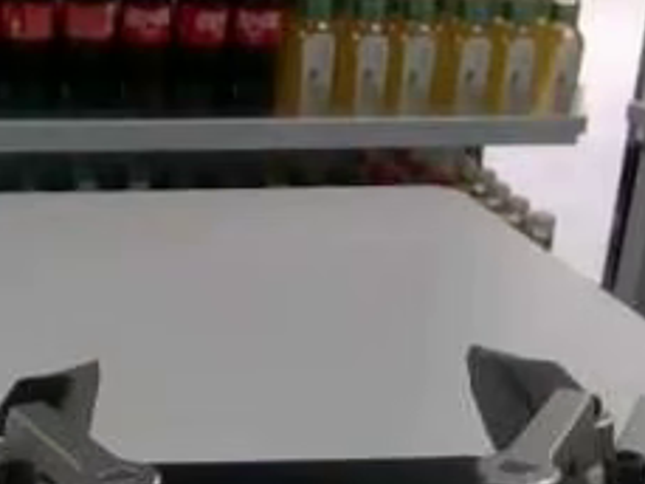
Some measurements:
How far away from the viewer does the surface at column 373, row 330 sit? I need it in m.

0.51 metres

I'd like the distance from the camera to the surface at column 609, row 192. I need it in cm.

211 centimetres

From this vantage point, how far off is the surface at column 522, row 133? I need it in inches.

52 inches

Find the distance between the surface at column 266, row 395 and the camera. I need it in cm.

44 centimetres

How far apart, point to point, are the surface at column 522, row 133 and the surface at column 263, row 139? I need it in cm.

38 centimetres

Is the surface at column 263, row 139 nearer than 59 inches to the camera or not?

Yep

